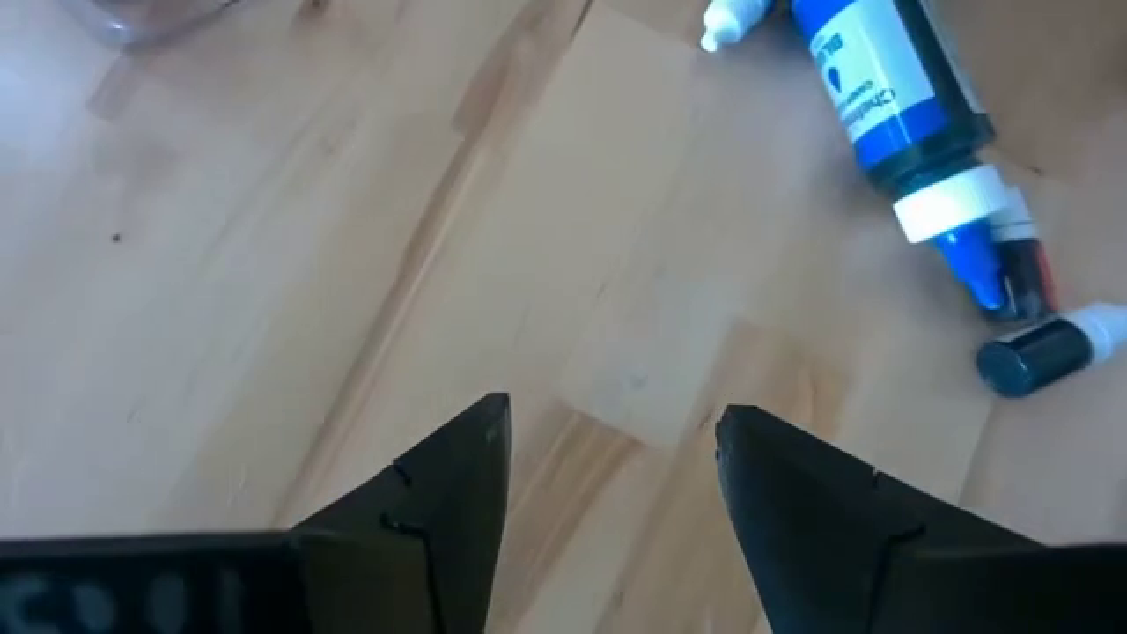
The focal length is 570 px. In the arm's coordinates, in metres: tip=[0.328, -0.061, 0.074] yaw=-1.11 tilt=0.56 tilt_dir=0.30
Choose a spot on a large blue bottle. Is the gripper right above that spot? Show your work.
Large blue bottle: at (890, 106)
Going straight down, the gripper lands at: (580, 430)
Error right in the picture ≈ 0.087 m
Error up in the picture ≈ 0.091 m
Picture right, in the arm's axes = (cos(yaw), sin(yaw)) = (cos(-1.11), sin(-1.11)) = (0.445, -0.896)
Picture up, in the arm's axes = (-sin(yaw), cos(yaw)) = (0.896, 0.445)
Move = error right * picture right + error up * picture up = 0.087 * (0.445, -0.896) + 0.091 * (0.896, 0.445) = (0.120, -0.037) m
New position = tip + move = (0.328, -0.061) + (0.120, -0.037) = (0.448, -0.098) m
Length of the move = sqrt(0.120^2 + (-0.037)^2) = 0.126 m
Lined up (within 0.02 m)? 0.126 >= 0.02, so no
